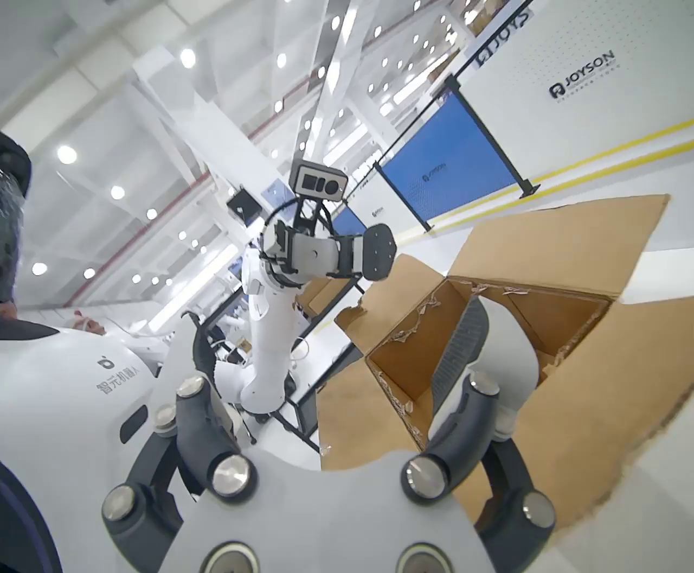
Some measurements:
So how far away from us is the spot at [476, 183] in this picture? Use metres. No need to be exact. 2.4
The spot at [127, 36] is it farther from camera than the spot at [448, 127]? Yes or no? Yes.
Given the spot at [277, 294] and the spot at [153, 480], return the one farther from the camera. spot at [277, 294]
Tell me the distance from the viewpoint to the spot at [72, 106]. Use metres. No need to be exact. 2.6
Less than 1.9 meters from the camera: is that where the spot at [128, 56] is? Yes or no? No.
